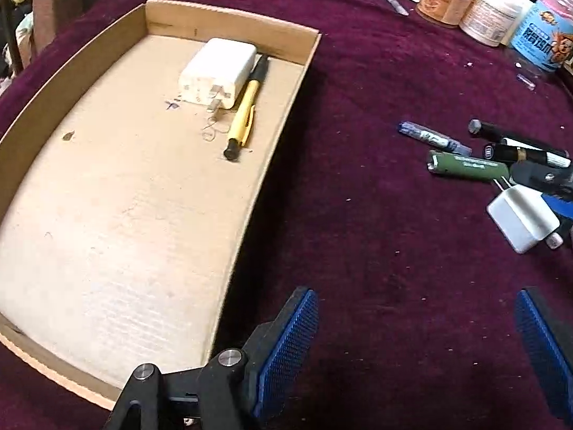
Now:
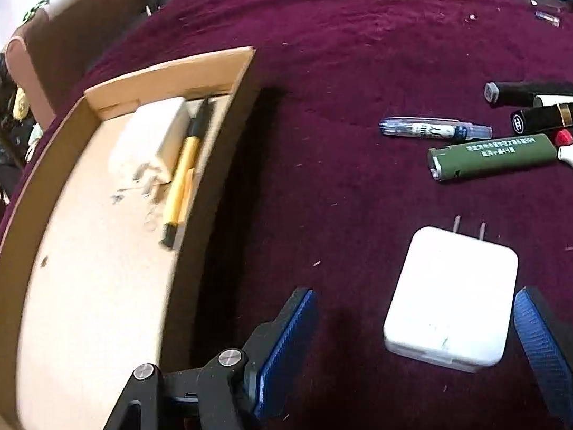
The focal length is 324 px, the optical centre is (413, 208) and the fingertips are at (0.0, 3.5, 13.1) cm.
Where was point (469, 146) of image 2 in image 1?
[456, 156]
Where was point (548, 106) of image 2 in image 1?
[511, 146]
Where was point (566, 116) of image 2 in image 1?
[521, 157]
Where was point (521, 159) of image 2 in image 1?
[487, 174]
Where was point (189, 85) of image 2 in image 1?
[253, 38]
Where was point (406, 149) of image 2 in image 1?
[412, 146]
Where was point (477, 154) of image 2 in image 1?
[460, 163]
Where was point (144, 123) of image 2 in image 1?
[218, 53]
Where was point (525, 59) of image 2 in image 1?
[501, 110]
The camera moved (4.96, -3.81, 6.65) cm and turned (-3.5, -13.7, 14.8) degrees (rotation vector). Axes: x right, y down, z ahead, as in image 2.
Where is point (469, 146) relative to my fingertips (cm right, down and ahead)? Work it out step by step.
Match in image 1: (456, 156)
Lens distortion: small
Without the rotation = (456, 156) rotated by (3.5, 13.7, -14.8) degrees = (520, 112)
Disparity in x = 520 - 469 = 51 px
Pixels from centre = 520 - 413 = 107 px
Depth = (focal length × move right - pixels from centre × move ahead) / disparity = (324 × 4.96 - 107 × 6.65) / 51 = (1607.04 - 711.55) / 51 = 895.49 / 51 = 17.6 cm
Right of the camera = (x - centre x) × depth / focal length = (469 - 413) × 17.6 / 324 = 3.0 cm
Down from the camera = (y - centre y) × depth / focal length = (146 - 208) × 17.6 / 324 = -3.4 cm
From the fingertips = (right, down, depth) - fingertips = (3.0, -3.4, 17.6) - (0.0, 3.5, 13.1) = (3.0, -6.9, 4.5) cm
Would the fingertips close on that exact spot? no
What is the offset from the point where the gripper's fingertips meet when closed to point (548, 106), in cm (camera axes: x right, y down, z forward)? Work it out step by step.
Match in image 1: (511, 146)
Lens distortion: too large to triangulate
Estimated depth ≈ 19.4 cm
Right of the camera ≈ 9.0 cm
Down from the camera ≈ -6.8 cm
From the fingertips = (right, down, depth) - fingertips = (9.0, -6.8, 19.4) - (0.0, 3.5, 13.1) = (9.0, -10.3, 6.3) cm
Would the fingertips close on that exact spot? no
